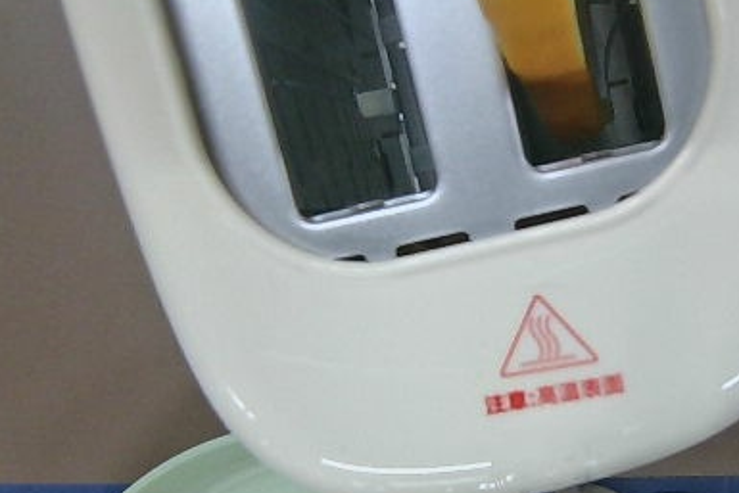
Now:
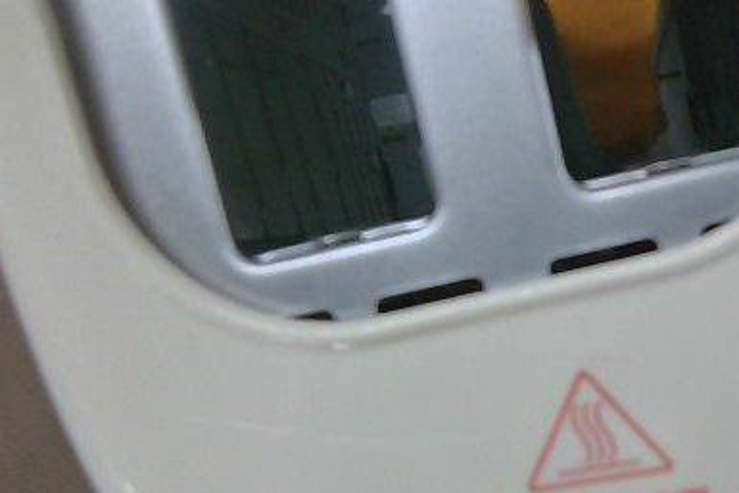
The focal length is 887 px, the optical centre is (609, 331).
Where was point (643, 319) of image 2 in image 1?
[578, 259]
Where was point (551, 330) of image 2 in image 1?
[516, 267]
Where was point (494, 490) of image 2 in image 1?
[477, 376]
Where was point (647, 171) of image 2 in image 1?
[582, 158]
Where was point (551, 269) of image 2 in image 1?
[515, 226]
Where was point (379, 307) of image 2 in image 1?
[397, 252]
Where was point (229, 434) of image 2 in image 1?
[295, 339]
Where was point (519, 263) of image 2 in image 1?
[493, 222]
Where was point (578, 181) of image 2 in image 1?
[534, 166]
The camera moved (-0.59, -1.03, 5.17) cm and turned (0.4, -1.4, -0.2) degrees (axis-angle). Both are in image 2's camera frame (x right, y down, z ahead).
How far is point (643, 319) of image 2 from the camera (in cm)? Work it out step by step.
In image 1: (578, 259)
Lens distortion: small
Corrected for the turn = (578, 259) rotated by (-0.4, 1.4, 0.2) degrees = (600, 265)
Disparity in y = 265 − 319 = -54 px
Pixels from centre = 265 − 331 = -66 px
Depth = (focal length × move down − pixels from centre × move ahead) ÷ disparity = (887 × (-1.03) − (-66) × 5.17) ÷ (-54) = (-913.61 − (-341.22)) ÷ (-54) = -572.39 ÷ (-54) = 10.6 cm
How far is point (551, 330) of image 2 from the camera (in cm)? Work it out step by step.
In image 1: (516, 267)
Lens distortion: small
Corrected for the turn = (516, 267) rotated by (-0.4, 1.4, 0.2) degrees = (538, 273)
Disparity in y = 273 − 330 = -57 px
Pixels from centre = 273 − 331 = -58 px
Depth = (focal length × move down − pixels from centre × move ahead) ÷ disparity = (887 × (-1.03) − (-58) × 5.17) ÷ (-57) = (-913.61 − (-299.86)) ÷ (-57) = -613.75 ÷ (-57) = 10.8 cm
